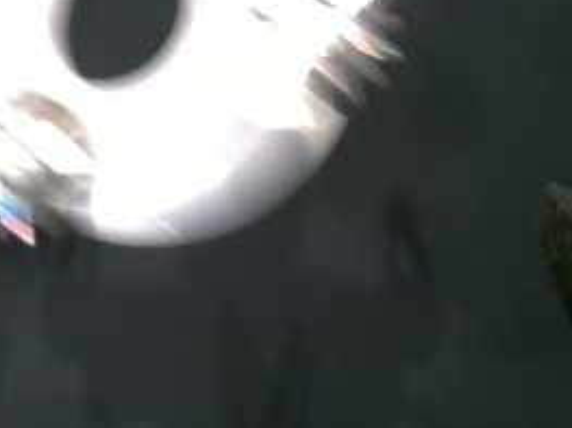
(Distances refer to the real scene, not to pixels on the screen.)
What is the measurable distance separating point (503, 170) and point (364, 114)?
0.048 meters

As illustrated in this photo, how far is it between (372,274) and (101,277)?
3.54 inches

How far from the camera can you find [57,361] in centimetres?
23.3

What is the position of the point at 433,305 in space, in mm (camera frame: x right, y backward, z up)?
(47, -237, -30)

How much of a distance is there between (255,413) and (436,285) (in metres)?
0.074

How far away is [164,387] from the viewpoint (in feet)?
0.772

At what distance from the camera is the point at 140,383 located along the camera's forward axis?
0.770 feet

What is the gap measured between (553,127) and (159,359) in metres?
0.147

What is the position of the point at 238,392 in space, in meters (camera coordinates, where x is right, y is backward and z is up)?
(-0.017, -0.237, -0.060)

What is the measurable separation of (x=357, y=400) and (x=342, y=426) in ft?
0.034

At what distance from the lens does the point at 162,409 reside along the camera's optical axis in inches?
9.29

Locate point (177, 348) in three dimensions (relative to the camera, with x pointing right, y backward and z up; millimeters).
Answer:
(-37, -234, -46)

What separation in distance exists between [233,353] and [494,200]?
9.8cm

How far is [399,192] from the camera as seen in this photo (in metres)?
0.233

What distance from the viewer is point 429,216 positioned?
23.4 cm

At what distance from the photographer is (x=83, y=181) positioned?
0.733 feet

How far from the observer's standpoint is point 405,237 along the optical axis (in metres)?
0.235

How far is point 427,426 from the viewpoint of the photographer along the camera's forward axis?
241 millimetres
